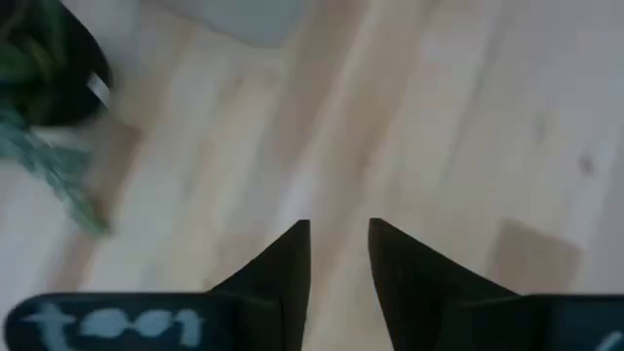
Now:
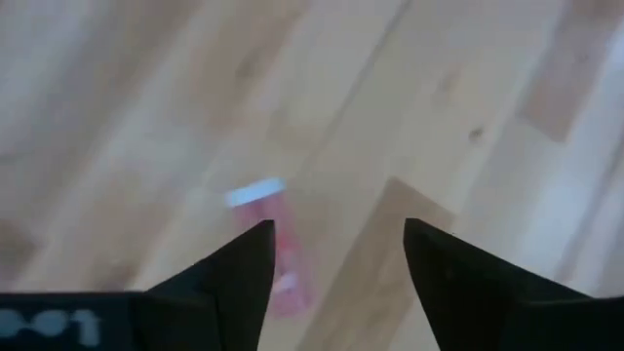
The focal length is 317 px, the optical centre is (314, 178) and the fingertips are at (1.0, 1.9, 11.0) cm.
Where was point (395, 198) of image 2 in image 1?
[512, 238]
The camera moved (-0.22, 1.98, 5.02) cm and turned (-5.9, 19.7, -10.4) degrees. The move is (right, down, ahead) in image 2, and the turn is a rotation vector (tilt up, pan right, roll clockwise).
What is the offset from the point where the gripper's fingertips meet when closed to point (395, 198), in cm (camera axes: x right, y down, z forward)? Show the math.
In image 1: (512, 238)
Lens distortion: small
Corrected for the turn = (512, 238) rotated by (5.9, -19.7, 10.4) degrees = (373, 220)
Disparity in x = 373 − 395 = -22 px
Pixels from centre = 373 − 314 = 59 px
Depth = (focal length × move right − pixels from centre × move ahead) / disparity = (317 × (-0.22) − 59 × 5.02) / (-22) = (-69.74 − 296.18) / (-22) = -365.92 / (-22) = 16.6 cm
Right of the camera = (x − centre x) × depth / focal length = (395 − 314) × 16.6 / 317 = 4.2 cm
Down from the camera = (y − centre y) × depth / focal length = (198 − 178) × 16.6 / 317 = 1.0 cm
From the fingertips = (right, down, depth) − fingertips = (4.2, 1.0, 16.6) − (1.0, 1.9, 11.0) = (3.2, -0.9, 5.6) cm
Would the fingertips close on that exact spot? no
